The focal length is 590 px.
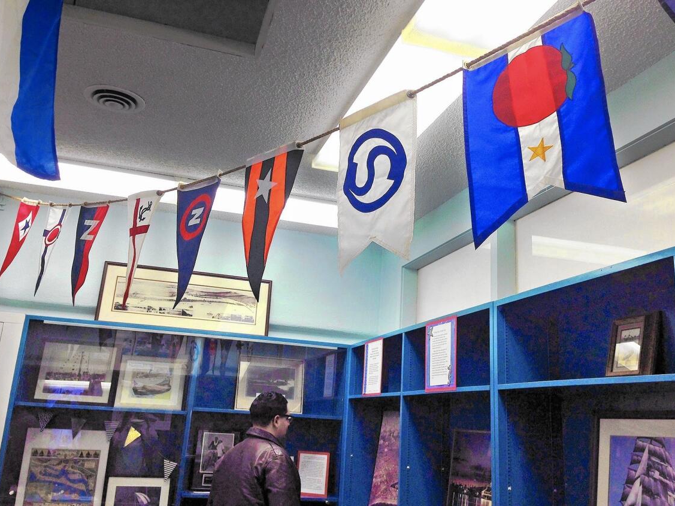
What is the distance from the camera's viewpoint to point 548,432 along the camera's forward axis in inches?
93.0

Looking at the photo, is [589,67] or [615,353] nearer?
[589,67]

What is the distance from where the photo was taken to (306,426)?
13.3 feet

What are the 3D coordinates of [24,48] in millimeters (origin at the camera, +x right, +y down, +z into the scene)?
(-690, -451, 1304)

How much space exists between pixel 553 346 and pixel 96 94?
2.39 meters

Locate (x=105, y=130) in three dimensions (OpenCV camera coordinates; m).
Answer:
(-1.27, -0.67, 3.23)

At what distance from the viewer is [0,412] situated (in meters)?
3.47

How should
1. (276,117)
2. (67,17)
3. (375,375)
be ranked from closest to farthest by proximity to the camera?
(67,17) → (276,117) → (375,375)

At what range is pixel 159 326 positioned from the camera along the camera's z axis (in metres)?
3.88

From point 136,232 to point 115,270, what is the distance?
4.61 ft

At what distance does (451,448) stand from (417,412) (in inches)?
9.7

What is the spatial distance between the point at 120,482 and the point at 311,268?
1984 millimetres

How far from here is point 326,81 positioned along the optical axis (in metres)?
2.58

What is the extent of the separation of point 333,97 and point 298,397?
217 centimetres

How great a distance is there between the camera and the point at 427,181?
356cm

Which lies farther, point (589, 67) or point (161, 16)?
point (161, 16)

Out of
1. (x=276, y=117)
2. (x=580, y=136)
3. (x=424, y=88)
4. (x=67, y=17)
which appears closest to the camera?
(x=580, y=136)

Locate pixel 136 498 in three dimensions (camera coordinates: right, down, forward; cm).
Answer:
(-123, 150, 360)

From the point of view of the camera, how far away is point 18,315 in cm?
359

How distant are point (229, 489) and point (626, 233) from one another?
1.97m

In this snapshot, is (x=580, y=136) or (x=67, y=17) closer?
(x=580, y=136)

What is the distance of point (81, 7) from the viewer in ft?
7.28

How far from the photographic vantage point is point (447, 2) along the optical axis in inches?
80.0
